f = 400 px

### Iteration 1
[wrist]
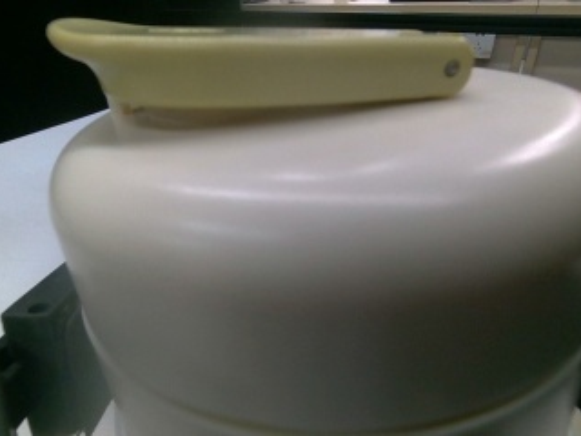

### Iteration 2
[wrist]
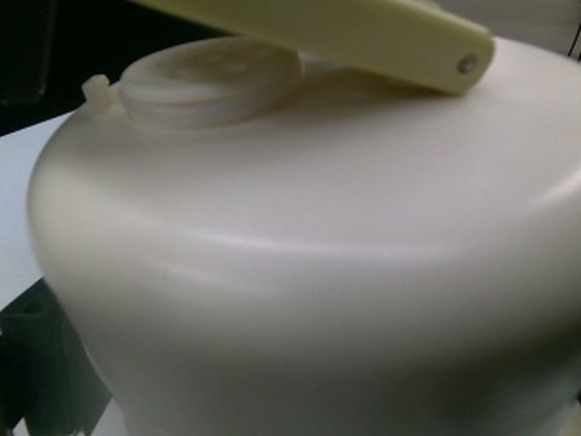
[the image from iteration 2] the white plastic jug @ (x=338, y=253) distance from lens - 0.05 m
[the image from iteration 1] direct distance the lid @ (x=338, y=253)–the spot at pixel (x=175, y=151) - 0.03 m
